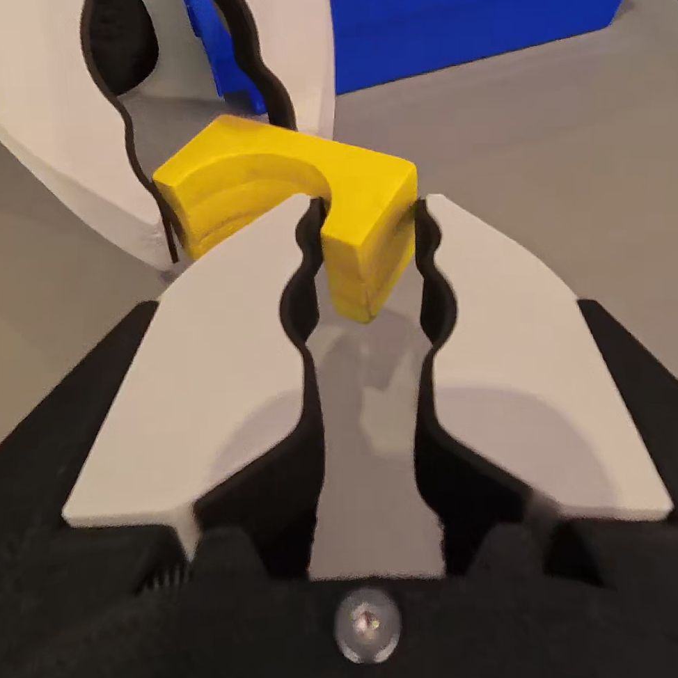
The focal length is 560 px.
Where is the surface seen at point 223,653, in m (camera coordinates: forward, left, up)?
(0.055, 0.009, -0.026)

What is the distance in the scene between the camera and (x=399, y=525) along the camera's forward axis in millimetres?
240

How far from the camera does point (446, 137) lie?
0.323 m

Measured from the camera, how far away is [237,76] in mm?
296

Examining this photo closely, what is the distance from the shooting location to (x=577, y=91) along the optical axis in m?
0.334

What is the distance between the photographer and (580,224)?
292 mm

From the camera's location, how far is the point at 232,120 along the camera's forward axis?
0.147 m

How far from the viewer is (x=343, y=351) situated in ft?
0.888

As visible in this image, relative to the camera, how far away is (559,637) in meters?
0.054

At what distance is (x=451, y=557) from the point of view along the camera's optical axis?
23.4cm
